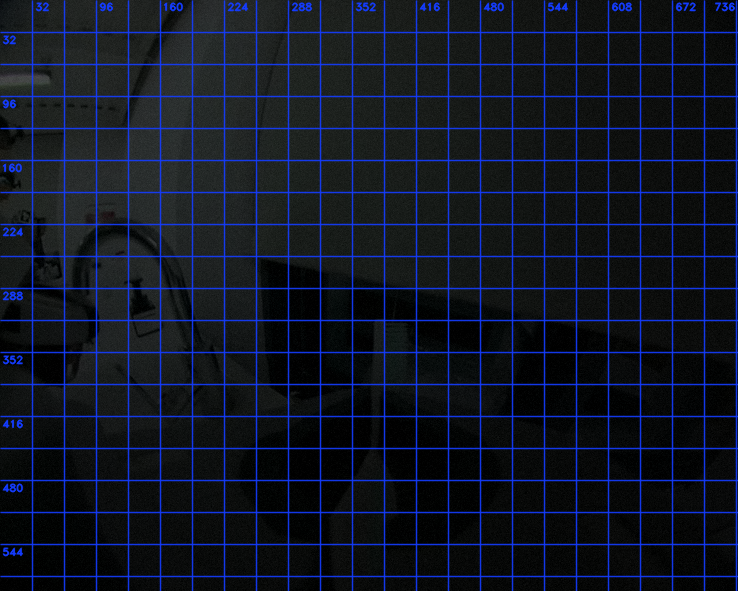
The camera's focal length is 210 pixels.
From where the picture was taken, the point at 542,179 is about 0.20 meters away.
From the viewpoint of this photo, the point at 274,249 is 0.45 meters away.
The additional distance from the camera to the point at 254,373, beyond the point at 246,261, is 0.09 meters.
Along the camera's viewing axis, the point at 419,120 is 0.25 meters out.
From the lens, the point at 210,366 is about 0.22 meters away.
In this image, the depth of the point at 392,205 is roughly 0.31 meters.
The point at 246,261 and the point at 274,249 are 0.13 meters apart.
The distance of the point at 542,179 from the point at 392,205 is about 0.22 meters.
